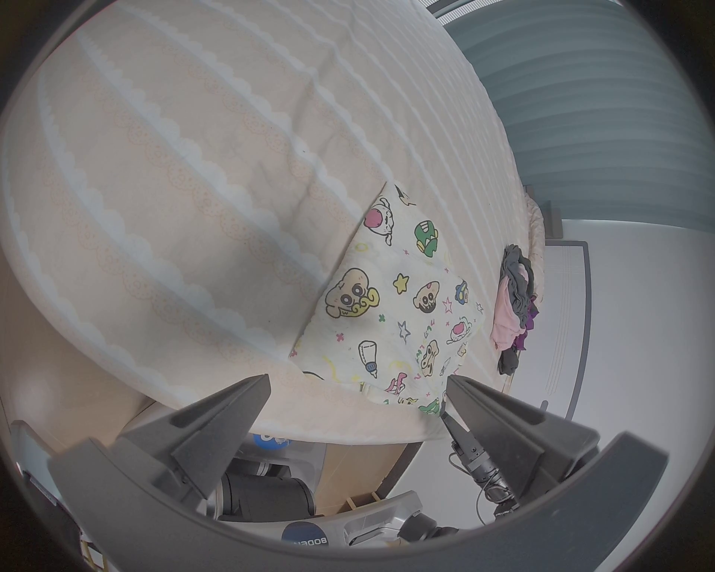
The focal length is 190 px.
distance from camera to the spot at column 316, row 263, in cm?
approx. 17.1cm
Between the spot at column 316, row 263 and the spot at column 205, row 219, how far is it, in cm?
approx. 9.7cm
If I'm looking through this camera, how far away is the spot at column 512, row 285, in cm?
approx. 51.1cm
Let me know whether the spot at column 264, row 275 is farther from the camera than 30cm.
nope
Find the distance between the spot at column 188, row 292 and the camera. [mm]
approx. 110mm
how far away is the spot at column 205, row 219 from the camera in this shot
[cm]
approx. 11.4cm
